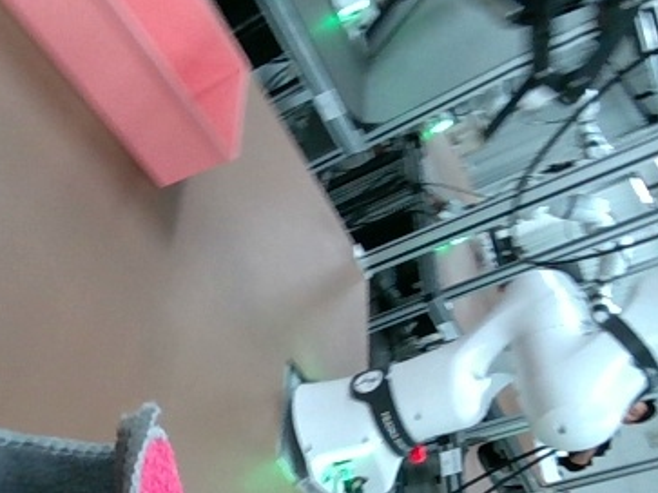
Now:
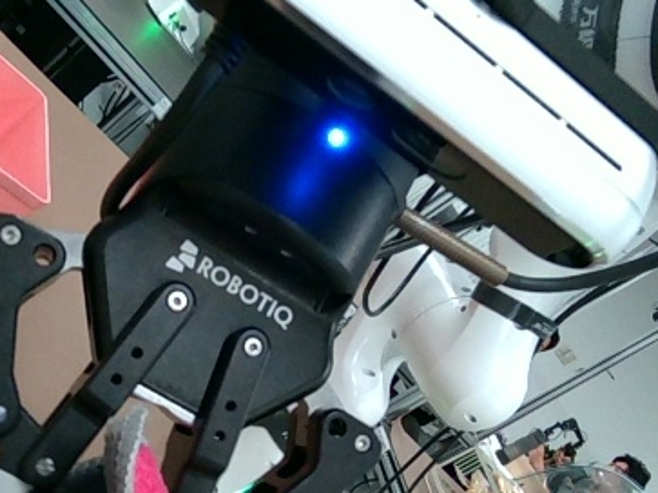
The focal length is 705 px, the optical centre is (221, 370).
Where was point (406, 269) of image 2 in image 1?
[535, 288]
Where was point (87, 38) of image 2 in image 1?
[269, 18]
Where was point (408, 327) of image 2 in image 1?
[524, 338]
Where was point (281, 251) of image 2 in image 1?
moved
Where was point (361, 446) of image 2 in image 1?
moved
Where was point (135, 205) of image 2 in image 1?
moved
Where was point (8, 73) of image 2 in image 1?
[220, 39]
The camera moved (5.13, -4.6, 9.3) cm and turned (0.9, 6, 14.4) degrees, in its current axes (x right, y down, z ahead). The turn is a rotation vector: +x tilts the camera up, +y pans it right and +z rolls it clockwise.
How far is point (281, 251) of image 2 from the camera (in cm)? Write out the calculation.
Match in image 1: it moved, so can't triangulate
Depth by eye ~ 19.9 cm
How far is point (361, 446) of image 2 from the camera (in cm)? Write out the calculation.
Match in image 1: it moved, so can't triangulate
Depth by eye ~ 22.4 cm
